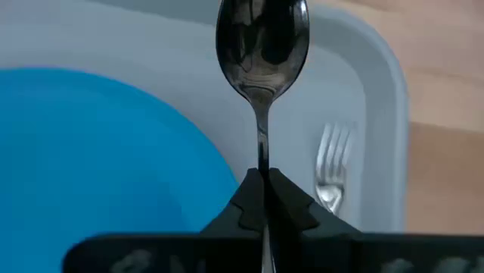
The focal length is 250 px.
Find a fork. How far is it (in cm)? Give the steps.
Location: (336, 139)
Edge pixels: (316, 164), (346, 170)
Apparent size = sqrt((346 - 316)**2 + (170 - 164)**2) = 31 px
Actual size ~ 2.7 cm
Depth = focal length * actual size / apparent size = 250 * 2.7 / 31 = 21.8 cm
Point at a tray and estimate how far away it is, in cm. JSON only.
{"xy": [140, 42], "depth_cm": 18.6}
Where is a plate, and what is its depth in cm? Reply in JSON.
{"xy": [113, 167], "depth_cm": 16.1}
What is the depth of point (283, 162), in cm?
20.0
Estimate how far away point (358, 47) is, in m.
0.195
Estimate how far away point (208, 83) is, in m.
0.193
